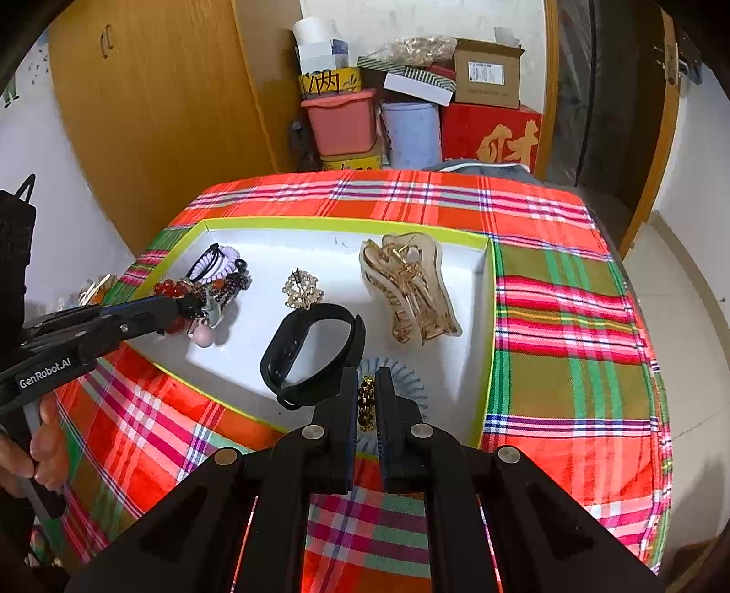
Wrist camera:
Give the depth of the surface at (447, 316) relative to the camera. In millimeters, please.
142
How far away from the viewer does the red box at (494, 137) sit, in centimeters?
83.5
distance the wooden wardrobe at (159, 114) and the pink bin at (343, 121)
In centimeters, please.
54.7
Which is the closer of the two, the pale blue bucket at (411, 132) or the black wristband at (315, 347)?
black wristband
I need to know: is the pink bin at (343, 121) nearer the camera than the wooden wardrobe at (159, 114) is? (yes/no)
no
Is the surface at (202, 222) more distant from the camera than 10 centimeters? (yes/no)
yes
